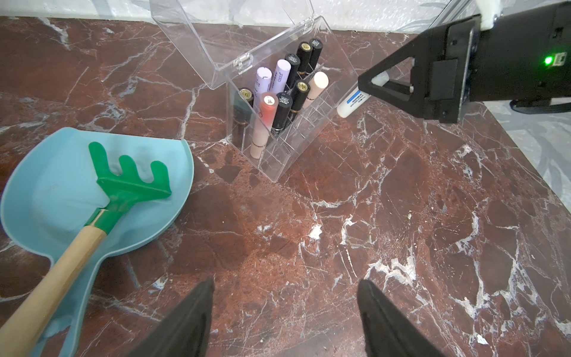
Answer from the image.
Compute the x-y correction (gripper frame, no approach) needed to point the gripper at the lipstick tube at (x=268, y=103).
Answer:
1.6 centimetres left / 5.9 centimetres up
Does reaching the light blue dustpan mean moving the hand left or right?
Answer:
Left
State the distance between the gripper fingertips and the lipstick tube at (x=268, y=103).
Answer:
16.3 centimetres
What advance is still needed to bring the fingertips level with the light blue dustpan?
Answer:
10.3 centimetres
